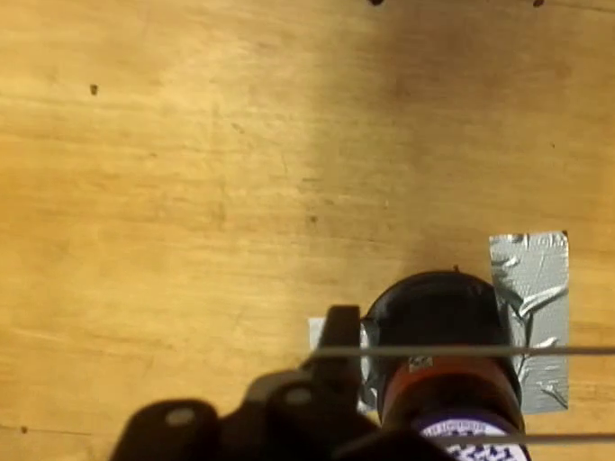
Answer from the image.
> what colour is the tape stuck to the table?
silver grey
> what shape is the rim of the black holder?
round
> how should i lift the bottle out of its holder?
grip it firmly, pull straight up
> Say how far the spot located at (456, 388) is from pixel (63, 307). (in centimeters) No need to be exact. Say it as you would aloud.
twenty-seven centimetres
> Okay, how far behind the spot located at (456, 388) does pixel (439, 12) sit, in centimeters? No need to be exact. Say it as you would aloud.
six centimetres
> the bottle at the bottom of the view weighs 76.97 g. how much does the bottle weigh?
the bottle weighs 76.97 g.
